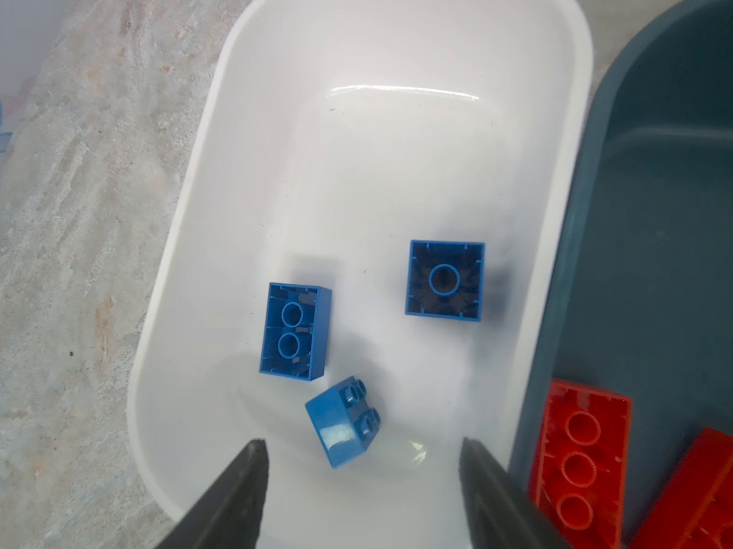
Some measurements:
Q1. If a vertical line swept across the image from right to left, which would it hit last: the oblong blue brick near x=295, y=336 or the square blue brick near x=444, y=280?
A1. The oblong blue brick

Q2. A curtain drawn sideways across the camera's view hides the square blue brick near x=444, y=280 sooner than the oblong blue brick near x=295, y=336. Was it drawn from the left or right?
A2. Right

